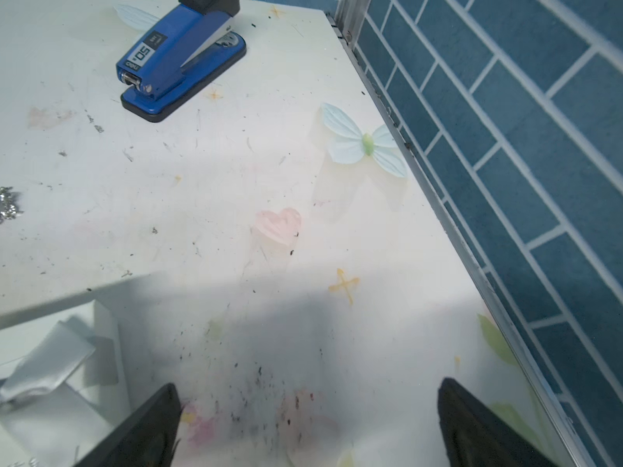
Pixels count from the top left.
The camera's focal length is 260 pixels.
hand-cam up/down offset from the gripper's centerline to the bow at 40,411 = 1.0 centimetres down
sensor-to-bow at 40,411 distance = 10.0 centimetres
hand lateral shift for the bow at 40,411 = 10.0 centimetres left
